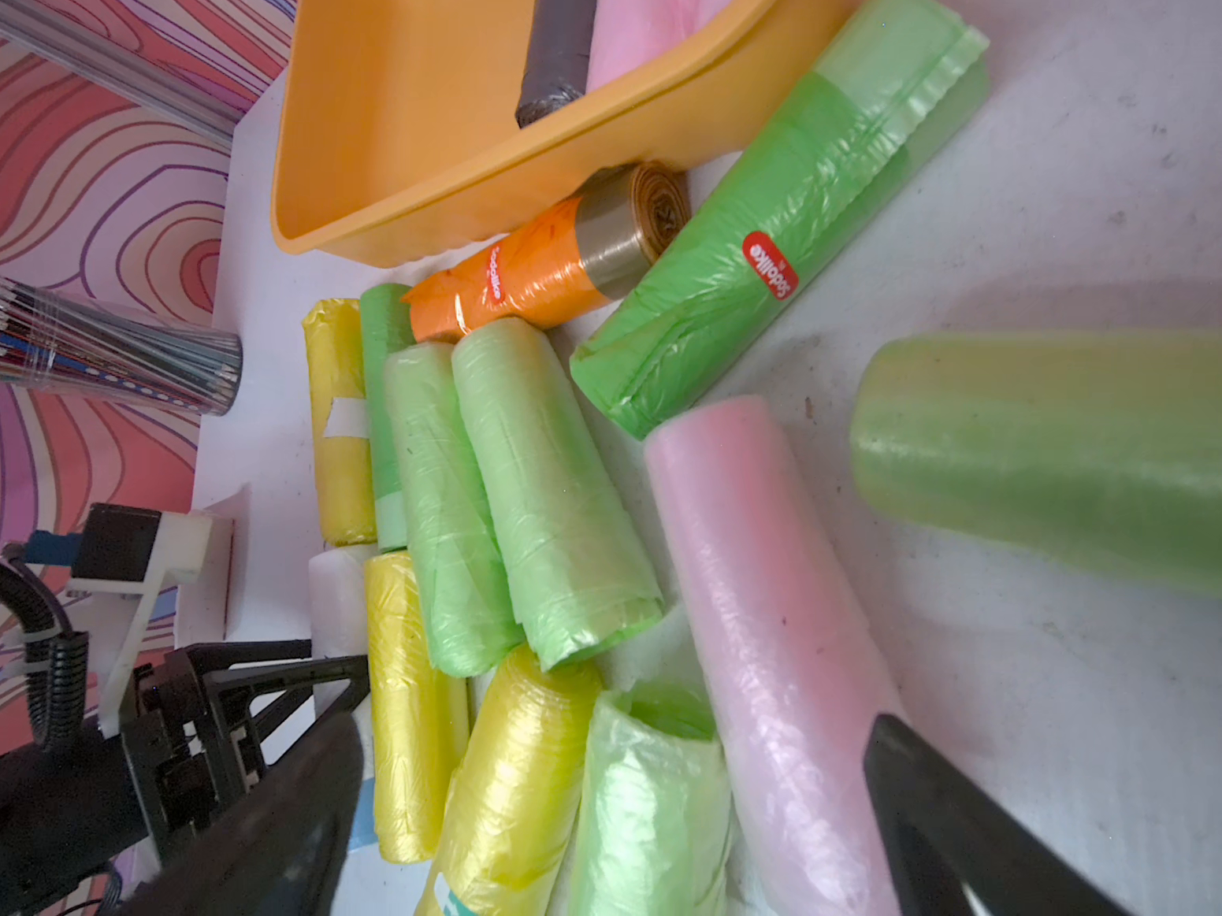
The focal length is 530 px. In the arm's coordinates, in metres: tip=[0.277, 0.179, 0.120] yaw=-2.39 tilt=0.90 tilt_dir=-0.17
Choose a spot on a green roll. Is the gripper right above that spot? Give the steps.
Green roll: pixel (893, 90)
Spot straight below the gripper: (759, 682)
Error right in the picture ≈ 0.048 m
Error up in the picture ≈ 0.149 m
Picture right, in the arm's axes = (cos(yaw), sin(yaw)) = (cos(-2.39), sin(-2.39)) = (-0.731, -0.683)
Picture up, in the arm's axes = (-sin(yaw), cos(yaw)) = (0.683, -0.731)
Move = error right · picture right + error up · picture up = 0.048 · (-0.731, -0.683) + 0.149 · (0.683, -0.731) = (0.067, -0.142) m
New position = tip + move = (0.277, 0.179) + (0.067, -0.142) = (0.344, 0.037) m
Distance to move = √(0.067² + (-0.142)²) = 0.157 m
Lined up (within 0.02 m)? 0.157 ≥ 0.02, so no
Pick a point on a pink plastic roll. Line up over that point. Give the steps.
Pink plastic roll: pixel (793, 665)
Spot straight below the gripper: (759, 682)
Error right in the picture ≈ 0.009 m
Error up in the picture ≈ 0.005 m
Picture right, in the arm's axes = (cos(yaw), sin(yaw)) = (cos(-2.39), sin(-2.39)) = (-0.731, -0.683)
Picture up, in the arm's axes = (-sin(yaw), cos(yaw)) = (0.683, -0.731)
Move = error right · picture right + error up · picture up = 0.009 · (-0.731, -0.683) + 0.005 · (0.683, -0.731) = (-0.003, -0.010) m
New position = tip + move = (0.277, 0.179) + (-0.003, -0.010) = (0.274, 0.169) m
Distance to move = √((-0.003)² + (-0.010)²) = 0.010 m
Lined up before the move (within 0.02 m)? 0.010 < 0.02, so yes
